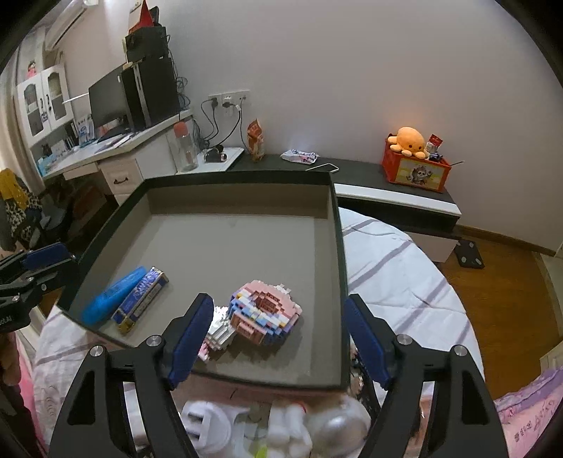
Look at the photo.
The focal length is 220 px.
what depth is the surface at (227,190) at
Report lengths in centimetres. Reply in plain English.
Answer: The distance between the lens and the surface at (227,190) is 28.2 centimeters.
How far does the surface at (378,203) lie from the point of view of this shot? Report lengths in centimetres. Reply in plain English.
Answer: From where the picture was taken, the surface at (378,203) is about 83.7 centimeters away.
Tell me the distance from the viewpoint to the surface at (135,332). Report lengths in centimetres. Reply in plain English.
Answer: Measured from the camera, the surface at (135,332) is 17.3 centimeters away.
The surface at (174,255): more than 10 centimeters from the lens or not? (Y/N)
Answer: Y
Distance of the surface at (226,123) from camera < 200 centimeters? (Y/N)
Answer: Y
